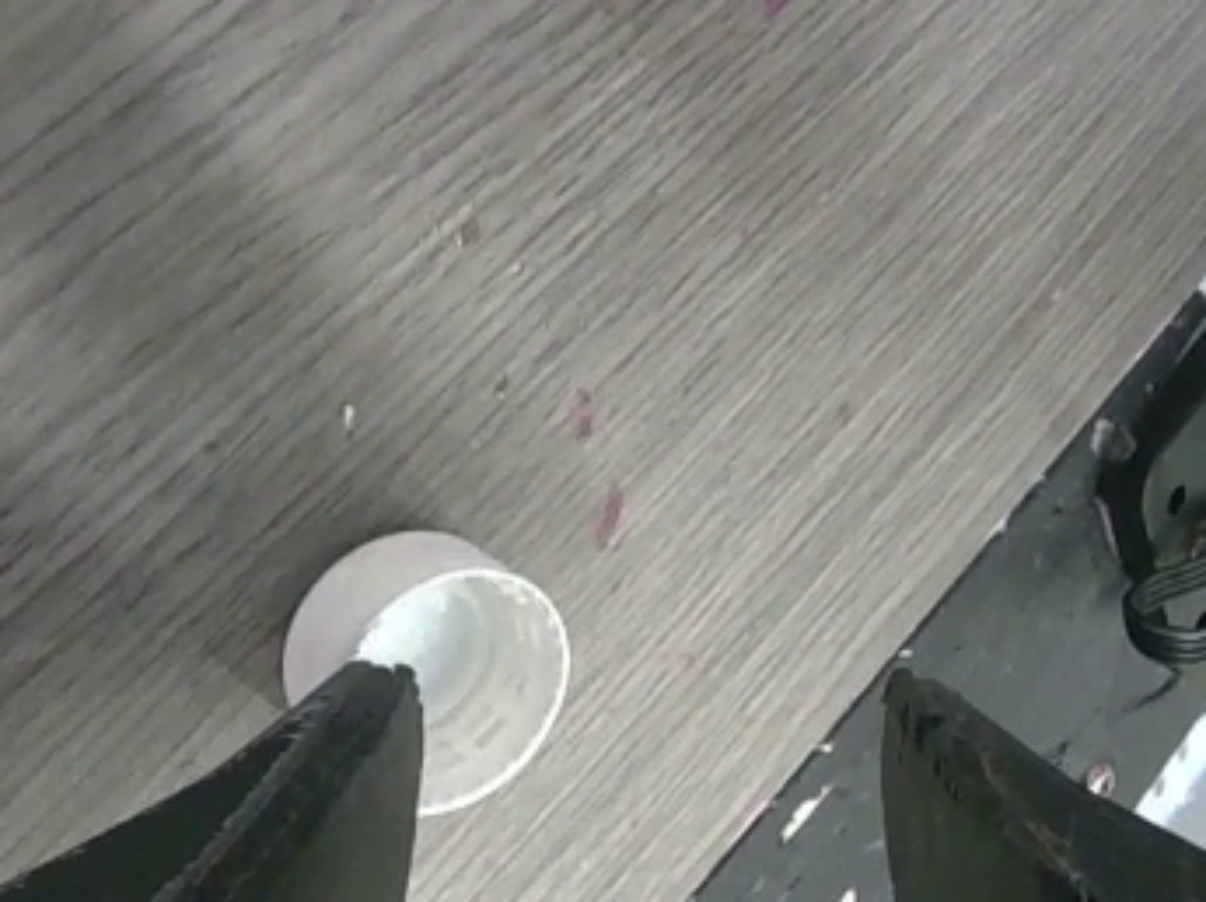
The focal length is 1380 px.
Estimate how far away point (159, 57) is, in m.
0.128
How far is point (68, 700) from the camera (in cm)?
14.1
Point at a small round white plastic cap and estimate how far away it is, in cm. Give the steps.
Position in the image: (431, 606)
Endpoints: (330, 572), (536, 746)
Size in pixels = sqrt((536 - 330)^2 + (746 - 572)^2) = 270 px
Actual size ≈ 3.4 cm
Depth = focal length * actual size / size in pixels = 1380 * 3.4 / 270 = 17.4 cm
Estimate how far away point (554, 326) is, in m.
0.169
